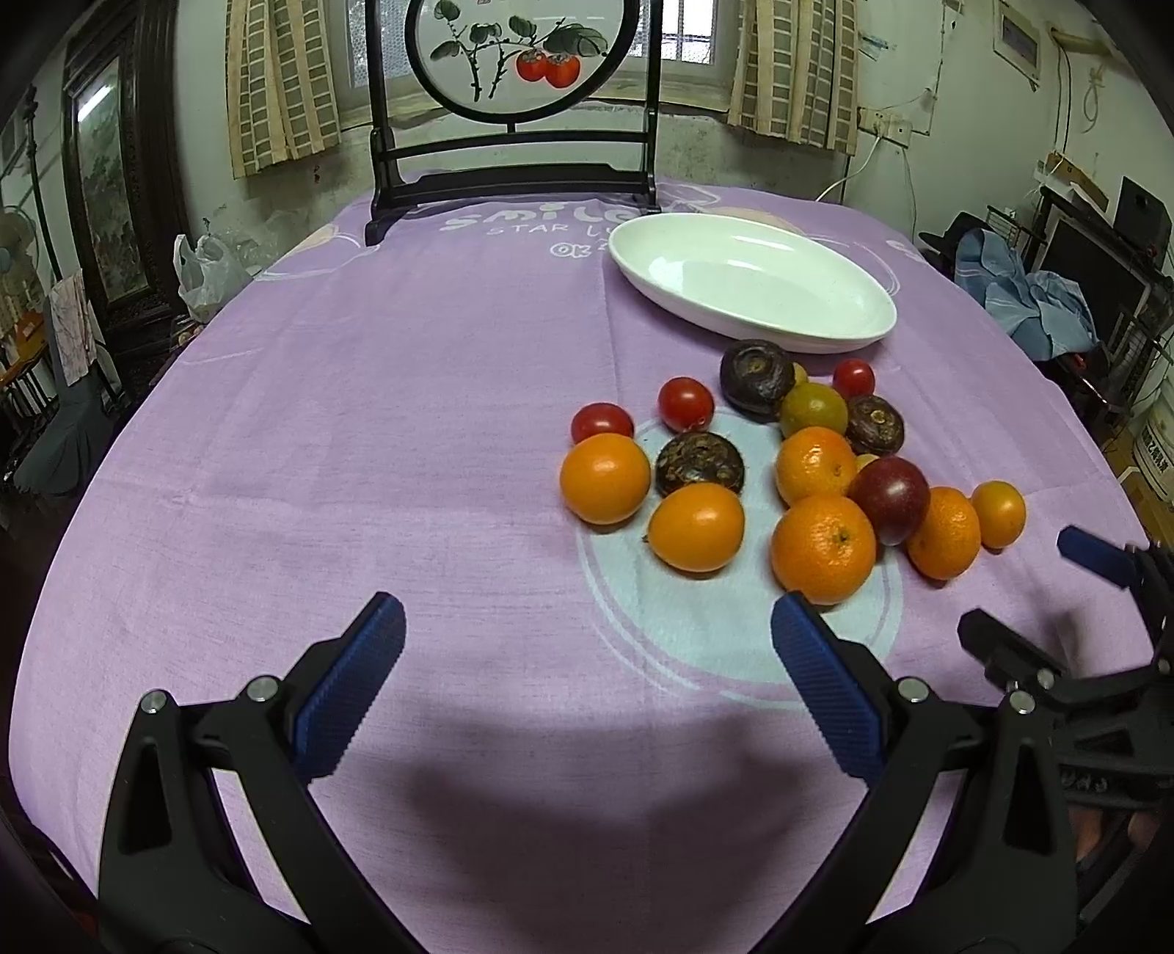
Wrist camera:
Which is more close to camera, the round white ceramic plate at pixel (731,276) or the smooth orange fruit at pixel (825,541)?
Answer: the smooth orange fruit
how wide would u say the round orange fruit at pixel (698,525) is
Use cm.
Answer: 3.8 centimetres
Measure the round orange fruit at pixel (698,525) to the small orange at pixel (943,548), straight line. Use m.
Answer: 0.123 metres
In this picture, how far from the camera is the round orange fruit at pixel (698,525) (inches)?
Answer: 6.5 inches
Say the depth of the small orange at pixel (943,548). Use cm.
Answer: 15.6 centimetres
